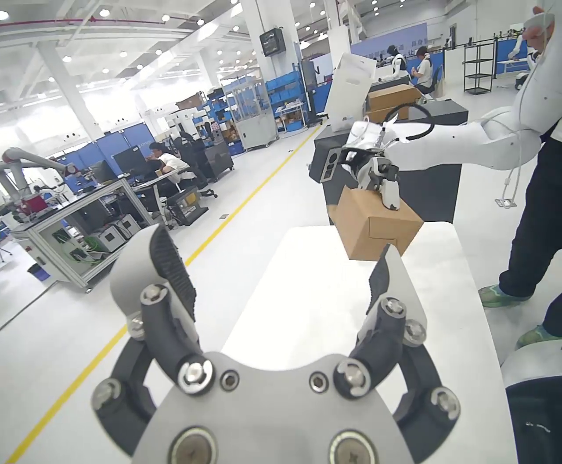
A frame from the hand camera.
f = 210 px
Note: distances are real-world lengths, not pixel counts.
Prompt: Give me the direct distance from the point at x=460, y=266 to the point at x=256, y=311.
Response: 57.9 cm

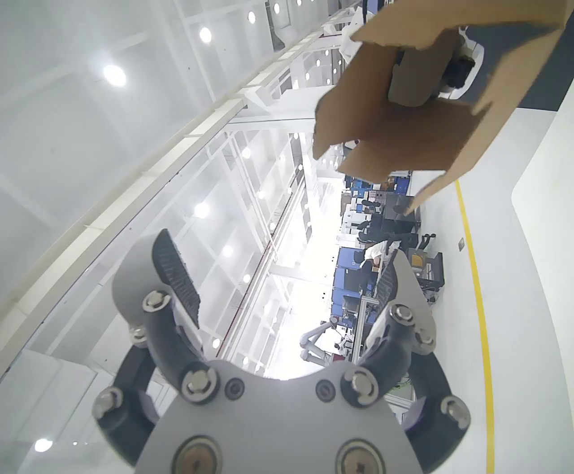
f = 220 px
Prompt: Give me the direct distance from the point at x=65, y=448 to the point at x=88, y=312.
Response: 398.7 cm

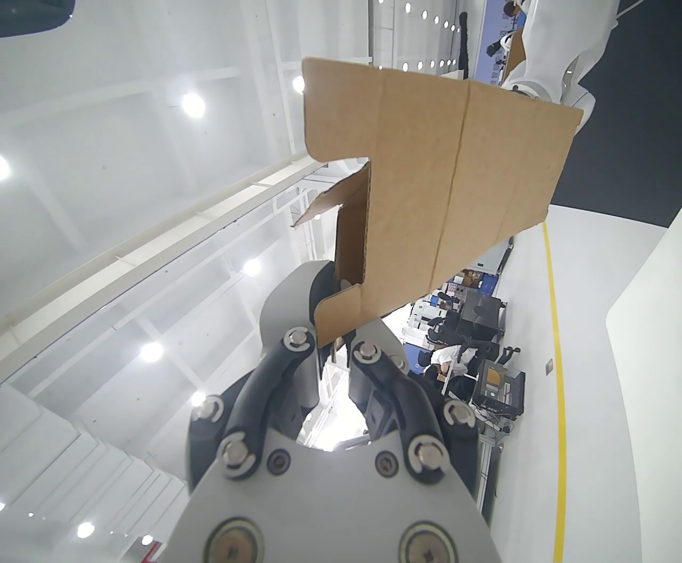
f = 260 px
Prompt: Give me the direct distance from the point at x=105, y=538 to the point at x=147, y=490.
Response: 173.9 cm

